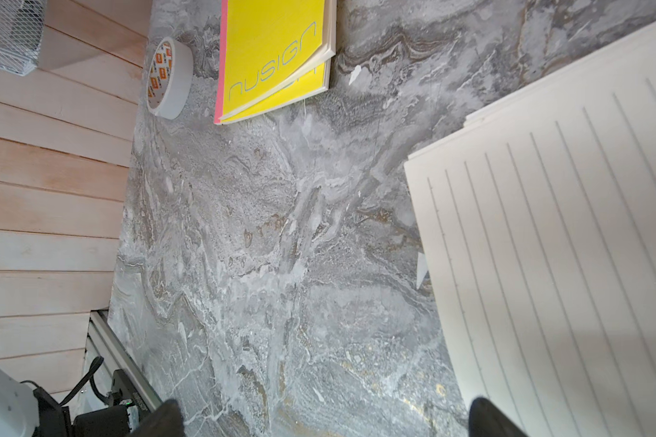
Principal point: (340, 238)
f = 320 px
Could you work out the 3D offset from the gripper's fingertips to the ruled page? Three numbers please, in centimetres, along the camera axes: x right, y down, z forward. (9.9, -6.0, 1.8)
Estimate where the tape roll is relative to the camera in 3D, returning x, y, z in centimetres with axes x right, y down, z forward. (-19.4, -20.1, 40.2)
